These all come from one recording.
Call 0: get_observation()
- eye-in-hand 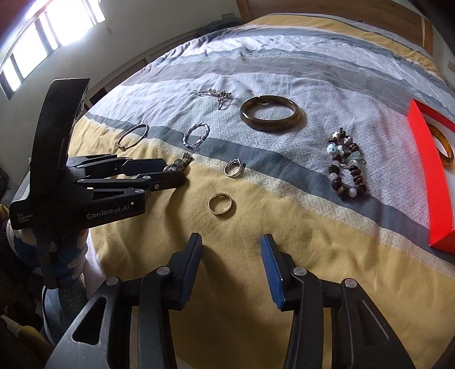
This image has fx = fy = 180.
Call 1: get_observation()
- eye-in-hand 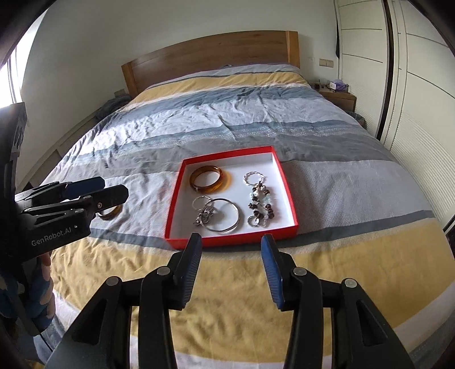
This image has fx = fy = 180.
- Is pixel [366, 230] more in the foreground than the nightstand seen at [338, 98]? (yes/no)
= yes
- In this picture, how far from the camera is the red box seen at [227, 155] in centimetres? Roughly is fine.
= 38
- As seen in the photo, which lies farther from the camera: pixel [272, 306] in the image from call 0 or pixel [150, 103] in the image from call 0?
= pixel [150, 103] in the image from call 0
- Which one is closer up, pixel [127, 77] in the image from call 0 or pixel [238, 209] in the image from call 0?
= pixel [238, 209] in the image from call 0
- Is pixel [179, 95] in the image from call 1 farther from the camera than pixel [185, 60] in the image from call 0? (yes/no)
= yes
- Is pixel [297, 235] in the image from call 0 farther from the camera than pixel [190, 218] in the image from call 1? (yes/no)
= no
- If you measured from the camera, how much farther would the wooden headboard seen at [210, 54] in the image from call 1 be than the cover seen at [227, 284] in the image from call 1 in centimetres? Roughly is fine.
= 106
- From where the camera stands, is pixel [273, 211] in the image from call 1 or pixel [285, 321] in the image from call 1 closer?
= pixel [285, 321] in the image from call 1
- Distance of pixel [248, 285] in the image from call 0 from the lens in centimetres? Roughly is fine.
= 11
